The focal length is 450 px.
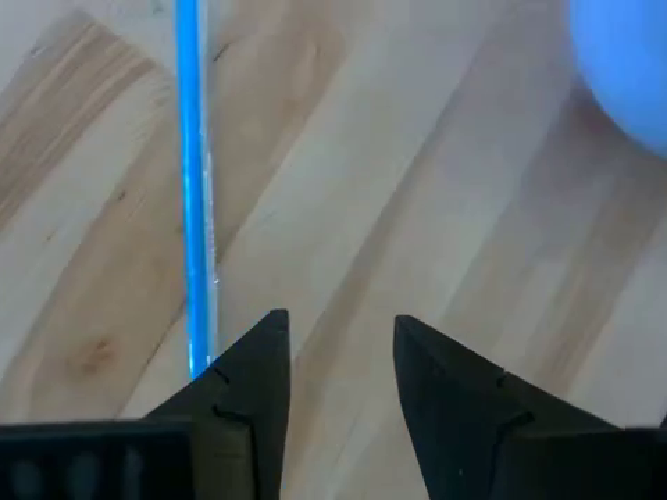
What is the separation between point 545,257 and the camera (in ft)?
0.670

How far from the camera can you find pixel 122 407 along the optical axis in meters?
0.154

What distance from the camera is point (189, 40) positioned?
0.149 m

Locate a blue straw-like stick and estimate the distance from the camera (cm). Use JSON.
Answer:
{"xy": [189, 182], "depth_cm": 15.3}

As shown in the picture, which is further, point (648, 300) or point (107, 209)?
point (648, 300)

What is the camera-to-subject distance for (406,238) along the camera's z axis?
0.182m

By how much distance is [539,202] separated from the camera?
0.201 metres

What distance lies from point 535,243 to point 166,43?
16.8 cm

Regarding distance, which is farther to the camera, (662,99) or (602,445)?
(662,99)

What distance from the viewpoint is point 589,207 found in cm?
20.9

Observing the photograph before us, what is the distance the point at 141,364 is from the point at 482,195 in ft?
0.490

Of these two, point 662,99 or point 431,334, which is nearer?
point 431,334

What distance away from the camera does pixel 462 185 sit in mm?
188

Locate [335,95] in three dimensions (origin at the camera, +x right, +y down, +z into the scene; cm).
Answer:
(0.0, -5.8, 16.8)

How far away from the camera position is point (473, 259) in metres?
0.193

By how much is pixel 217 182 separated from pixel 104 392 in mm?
84

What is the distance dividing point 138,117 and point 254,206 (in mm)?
49

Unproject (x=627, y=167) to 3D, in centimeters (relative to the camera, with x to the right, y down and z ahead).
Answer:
(13.5, -3.8, 21.4)
